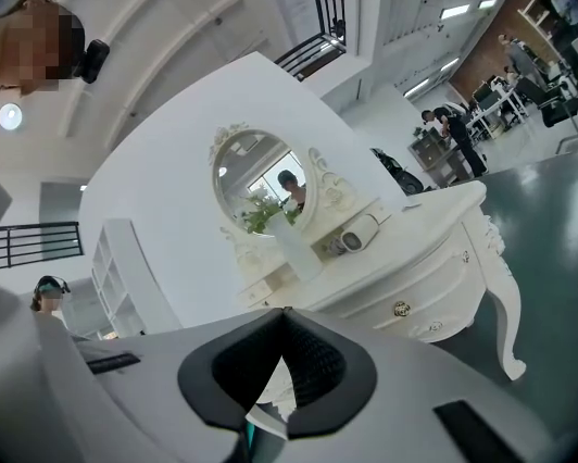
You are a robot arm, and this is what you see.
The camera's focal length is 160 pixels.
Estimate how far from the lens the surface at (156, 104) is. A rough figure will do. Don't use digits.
Two hundred eighty-six centimetres
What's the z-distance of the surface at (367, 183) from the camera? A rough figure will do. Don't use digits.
Sixty-four centimetres
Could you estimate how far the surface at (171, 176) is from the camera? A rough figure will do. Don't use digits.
Ninety centimetres
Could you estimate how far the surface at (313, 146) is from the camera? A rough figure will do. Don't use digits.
Sixty-seven centimetres
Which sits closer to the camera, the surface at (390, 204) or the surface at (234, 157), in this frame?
The surface at (390, 204)
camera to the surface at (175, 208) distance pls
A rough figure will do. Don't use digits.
Ninety-one centimetres
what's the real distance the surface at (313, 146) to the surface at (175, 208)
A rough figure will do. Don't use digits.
Ninety centimetres
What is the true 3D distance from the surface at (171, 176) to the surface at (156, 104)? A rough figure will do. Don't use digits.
Four hundred forty-five centimetres
